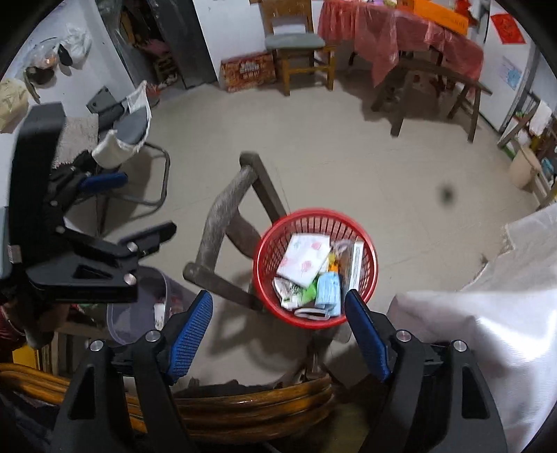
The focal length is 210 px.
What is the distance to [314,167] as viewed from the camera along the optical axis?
0.994 metres

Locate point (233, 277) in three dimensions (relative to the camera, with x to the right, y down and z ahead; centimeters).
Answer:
(-17.9, 15.4, 79.8)

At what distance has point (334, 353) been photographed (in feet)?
2.110

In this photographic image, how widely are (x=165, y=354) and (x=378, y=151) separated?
47.89 inches

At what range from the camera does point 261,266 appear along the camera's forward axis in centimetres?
37.0

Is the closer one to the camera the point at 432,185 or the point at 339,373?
the point at 339,373

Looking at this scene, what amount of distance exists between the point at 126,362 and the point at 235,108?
63.57 inches

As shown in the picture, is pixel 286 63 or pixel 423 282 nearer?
pixel 423 282

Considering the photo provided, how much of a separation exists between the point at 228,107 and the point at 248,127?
0.360 metres

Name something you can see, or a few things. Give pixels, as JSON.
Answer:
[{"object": "white cloth", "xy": [487, 330]}]

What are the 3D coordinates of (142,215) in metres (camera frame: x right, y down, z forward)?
(-0.762, -0.125, 1.004)

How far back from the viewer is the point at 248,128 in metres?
1.184

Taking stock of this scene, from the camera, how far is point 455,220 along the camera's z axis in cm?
79.5

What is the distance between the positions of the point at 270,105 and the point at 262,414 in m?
1.572

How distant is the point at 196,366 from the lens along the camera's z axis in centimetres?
66.1

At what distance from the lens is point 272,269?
395 mm

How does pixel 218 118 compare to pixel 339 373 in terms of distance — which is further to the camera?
pixel 218 118

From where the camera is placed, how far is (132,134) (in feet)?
2.312
